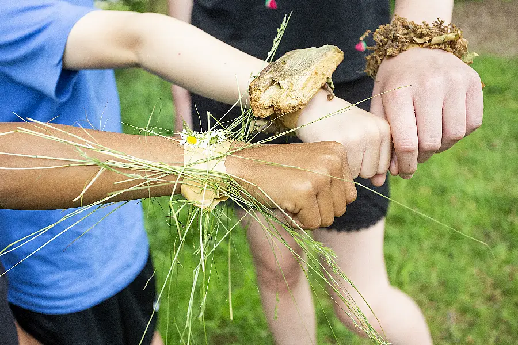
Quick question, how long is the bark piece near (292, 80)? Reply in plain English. Based on the photo, the length of the bark piece near (292, 80) is estimated at 7.1 cm.
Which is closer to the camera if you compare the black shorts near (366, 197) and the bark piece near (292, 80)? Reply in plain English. Out of the black shorts near (366, 197) and the bark piece near (292, 80), closest to the camera is the bark piece.
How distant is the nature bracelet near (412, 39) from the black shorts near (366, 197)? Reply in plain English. A straight line from the black shorts near (366, 197) to the nature bracelet near (412, 39) would be 17.8 cm long.
